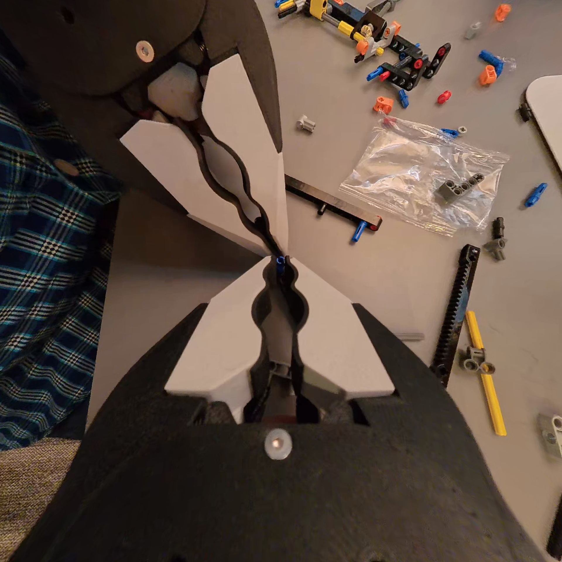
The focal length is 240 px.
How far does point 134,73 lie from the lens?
90 mm

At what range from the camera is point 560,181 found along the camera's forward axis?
0.621 ft

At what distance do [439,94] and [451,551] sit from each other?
30.5cm

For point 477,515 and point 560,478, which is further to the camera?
point 560,478

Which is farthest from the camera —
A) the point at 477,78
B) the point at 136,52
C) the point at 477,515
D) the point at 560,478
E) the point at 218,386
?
the point at 477,78

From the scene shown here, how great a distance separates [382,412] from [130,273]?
17.7 centimetres

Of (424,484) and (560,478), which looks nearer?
(424,484)

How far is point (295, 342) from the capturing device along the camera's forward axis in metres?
0.078

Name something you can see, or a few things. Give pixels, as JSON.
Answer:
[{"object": "blue pin", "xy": [280, 260]}]

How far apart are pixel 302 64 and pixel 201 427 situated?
11.97 inches

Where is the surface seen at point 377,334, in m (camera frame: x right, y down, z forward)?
(0.033, 0.018, 0.081)

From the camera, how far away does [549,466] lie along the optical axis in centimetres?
13.4

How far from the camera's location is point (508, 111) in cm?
21.1

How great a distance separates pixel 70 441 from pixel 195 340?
1063mm

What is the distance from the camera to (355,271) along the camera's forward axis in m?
0.169

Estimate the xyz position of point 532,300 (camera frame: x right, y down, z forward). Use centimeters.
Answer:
(17.2, 1.4, 16.1)

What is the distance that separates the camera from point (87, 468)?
1.92 inches

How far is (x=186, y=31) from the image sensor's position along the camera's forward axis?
0.287 feet
